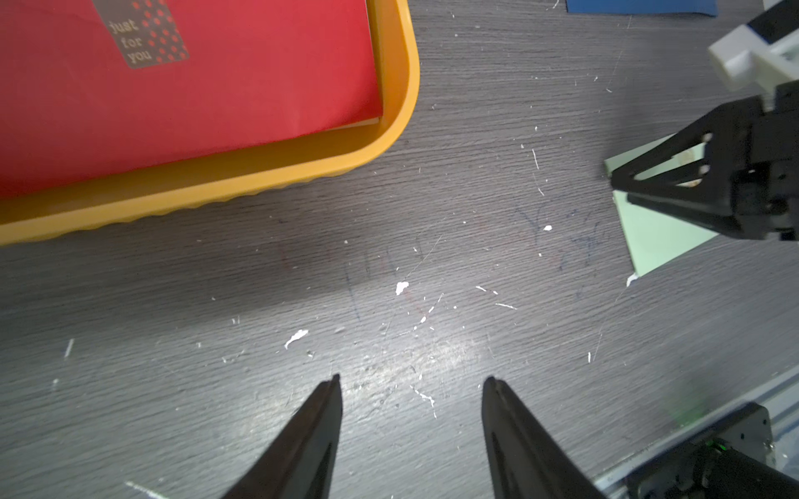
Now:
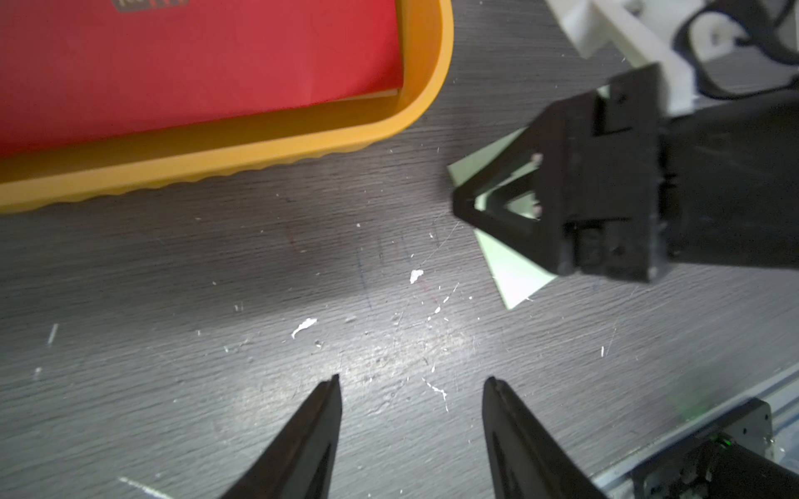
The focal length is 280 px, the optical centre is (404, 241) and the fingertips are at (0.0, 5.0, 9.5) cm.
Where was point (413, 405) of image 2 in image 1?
[402, 412]
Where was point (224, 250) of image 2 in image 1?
[222, 269]
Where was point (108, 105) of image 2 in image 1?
[120, 145]
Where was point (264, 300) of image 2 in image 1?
[259, 314]
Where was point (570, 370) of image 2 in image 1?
[557, 376]
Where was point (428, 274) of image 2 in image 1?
[413, 286]
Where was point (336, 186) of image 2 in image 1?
[324, 207]
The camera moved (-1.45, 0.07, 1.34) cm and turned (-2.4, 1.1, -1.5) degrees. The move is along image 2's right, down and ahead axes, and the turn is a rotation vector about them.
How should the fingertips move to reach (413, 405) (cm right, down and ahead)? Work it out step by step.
Match in image 1: (402, 412)
Lens distortion: small
With the camera's turn undone = (402, 412) rotated by (2.4, -1.1, 1.5) degrees = (393, 396)
Disparity in x = 393 - 413 = -20 px
Pixels from centre = 393 - 404 = -11 px
Depth = (focal length * move right - pixels from centre * move ahead) / disparity = (280 * (-1.45) - (-11) * 1.34) / (-20) = (-406 - (-14.74)) / (-20) = -391.26 / (-20) = 19.6 cm
Right of the camera ≈ 0.6 cm
Down from the camera ≈ 10.8 cm
Offset = (right, down, depth) - fingertips = (0.6, 10.8, 19.6) - (0.0, 5.0, 9.5) = (0.6, 5.8, 10.1) cm
Would the fingertips close on that exact spot? no
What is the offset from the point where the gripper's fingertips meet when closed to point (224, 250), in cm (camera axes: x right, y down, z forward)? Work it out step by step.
Match in image 1: (222, 269)
Lens distortion: small
With the camera's turn undone = (222, 269) rotated by (2.4, -1.1, 1.5) degrees = (214, 253)
Disparity in x = 214 - 224 = -10 px
Pixels from centre = 214 - 404 = -190 px
Depth = (focal length * move right - pixels from centre * move ahead) / disparity = (280 * (-1.45) - (-190) * 1.34) / (-10) = (-406 - (-254.6)) / (-10) = -151.4 / (-10) = 15.1 cm
Right of the camera = (x - centre x) * depth / focal length = (224 - 404) * 15.1 / 280 = -9.7 cm
Down from the camera = (y - centre y) * depth / focal length = (250 - 241) * 15.1 / 280 = 0.5 cm
Offset = (right, down, depth) - fingertips = (-9.7, 0.5, 15.1) - (0.0, 5.0, 9.5) = (-9.7, -4.5, 5.6) cm
Would the fingertips close on that exact spot? no
